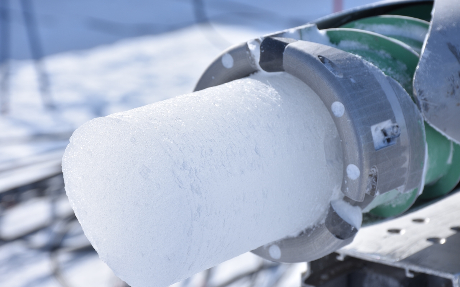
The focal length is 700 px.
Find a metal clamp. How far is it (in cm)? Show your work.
Location: (355, 119)
Opposite edges: (289, 39), (377, 193)
Apparent size = √((377 − 289)² + (193 − 39)²) = 177 px
Physical size ≈ 12.0 cm
Distance from the camera = focal length × physical size / apparent size = 700 × 12.0 / 177 = 47.5 cm
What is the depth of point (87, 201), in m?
0.446
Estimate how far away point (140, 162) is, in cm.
42.5
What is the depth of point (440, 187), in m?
0.597
